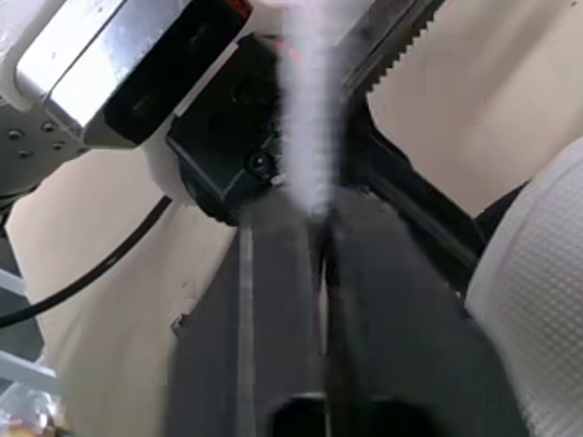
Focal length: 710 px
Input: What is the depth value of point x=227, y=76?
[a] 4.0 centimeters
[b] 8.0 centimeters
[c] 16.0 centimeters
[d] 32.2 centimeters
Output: c
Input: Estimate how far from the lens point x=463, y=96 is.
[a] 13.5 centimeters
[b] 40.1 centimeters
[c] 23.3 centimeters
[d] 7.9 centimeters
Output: c
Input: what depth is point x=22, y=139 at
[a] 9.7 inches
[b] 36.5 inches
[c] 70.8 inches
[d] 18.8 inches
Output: a
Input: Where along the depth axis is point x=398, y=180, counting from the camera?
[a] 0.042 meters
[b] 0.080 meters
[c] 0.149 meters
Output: c
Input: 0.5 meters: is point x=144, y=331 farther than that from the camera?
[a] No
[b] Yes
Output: a
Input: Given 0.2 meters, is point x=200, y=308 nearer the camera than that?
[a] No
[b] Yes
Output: b
